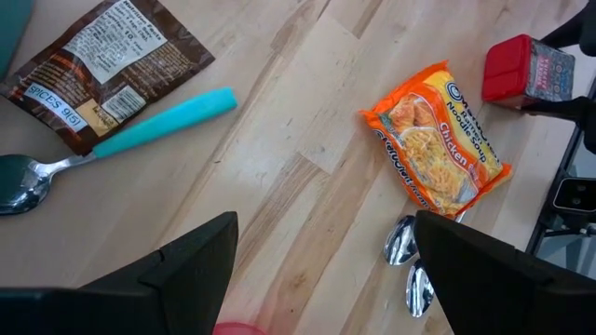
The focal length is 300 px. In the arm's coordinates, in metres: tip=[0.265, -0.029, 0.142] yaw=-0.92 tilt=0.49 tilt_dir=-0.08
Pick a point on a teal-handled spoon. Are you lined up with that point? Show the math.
Teal-handled spoon: at (25, 175)
Where the gripper would land: (251, 194)
Error right in the image ≈ -0.151 m
Error up in the image ≈ 0.017 m
Image right, in the arm's axes = (cos(yaw), sin(yaw)) = (cos(-0.92), sin(-0.92)) = (0.606, -0.796)
Image up, in the arm's axes = (-sin(yaw), cos(yaw)) = (0.796, 0.606)
Move = error right · image right + error up · image up = -0.151 · (0.606, -0.796) + 0.017 · (0.796, 0.606) = (-0.078, 0.130) m
Target = tip + move = (0.265, -0.029) + (-0.078, 0.130) = (0.187, 0.101) m
Distance to move = √((-0.078)² + 0.130²) = 0.152 m
Lined up (within 0.02 m)? 0.152 ≥ 0.02, so no
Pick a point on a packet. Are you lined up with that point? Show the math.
Packet: at (127, 54)
Where the gripper would land: (251, 194)
Error right in the image ≈ -0.092 m
Error up in the image ≈ 0.105 m
Image right, in the arm's axes = (cos(yaw), sin(yaw)) = (cos(-0.92), sin(-0.92)) = (0.606, -0.796)
Image up, in the arm's axes = (-sin(yaw), cos(yaw)) = (0.796, 0.606)
Move = error right · image right + error up · image up = -0.092 · (0.606, -0.796) + 0.105 · (0.796, 0.606) = (0.028, 0.137) m
Target = tip + move = (0.265, -0.029) + (0.028, 0.137) = (0.293, 0.108) m
Distance to move = √(0.028² + 0.137²) = 0.140 m
Lined up (within 0.02 m)? 0.140 ≥ 0.02, so no
